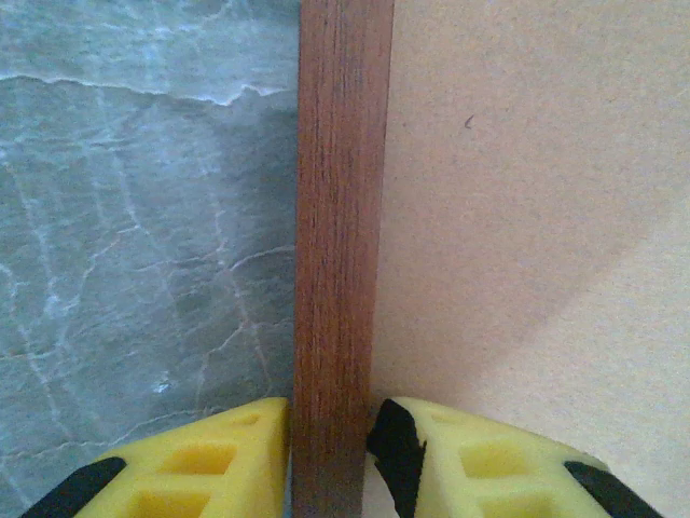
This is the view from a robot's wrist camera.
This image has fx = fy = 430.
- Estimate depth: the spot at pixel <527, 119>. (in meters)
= 0.089
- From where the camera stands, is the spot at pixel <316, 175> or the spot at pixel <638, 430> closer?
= spot at pixel <316, 175>
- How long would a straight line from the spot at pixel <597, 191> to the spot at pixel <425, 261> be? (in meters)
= 0.042
